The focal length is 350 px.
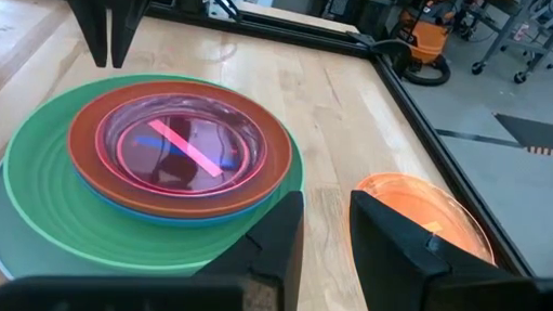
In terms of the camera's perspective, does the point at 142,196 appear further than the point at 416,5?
No

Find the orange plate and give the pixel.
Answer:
(418, 217)

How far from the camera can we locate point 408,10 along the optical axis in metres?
2.910

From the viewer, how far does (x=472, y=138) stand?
234.1cm

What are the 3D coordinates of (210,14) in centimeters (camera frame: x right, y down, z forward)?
(-11.9, -25.5, 62.7)

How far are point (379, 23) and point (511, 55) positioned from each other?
212.7 centimetres

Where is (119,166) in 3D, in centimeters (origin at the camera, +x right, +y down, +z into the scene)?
(-12.8, 0.9, 29.1)

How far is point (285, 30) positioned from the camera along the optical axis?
66.8 centimetres

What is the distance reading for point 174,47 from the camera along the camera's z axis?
0.546m

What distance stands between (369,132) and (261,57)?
0.750 feet

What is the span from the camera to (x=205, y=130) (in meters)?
0.364

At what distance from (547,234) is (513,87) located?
79.03 inches

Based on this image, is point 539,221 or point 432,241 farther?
point 539,221

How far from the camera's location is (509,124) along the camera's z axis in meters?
2.632

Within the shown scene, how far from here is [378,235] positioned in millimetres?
78

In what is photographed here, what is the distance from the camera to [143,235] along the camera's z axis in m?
0.280

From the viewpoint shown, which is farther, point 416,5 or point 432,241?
point 416,5

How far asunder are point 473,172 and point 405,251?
7.536 feet
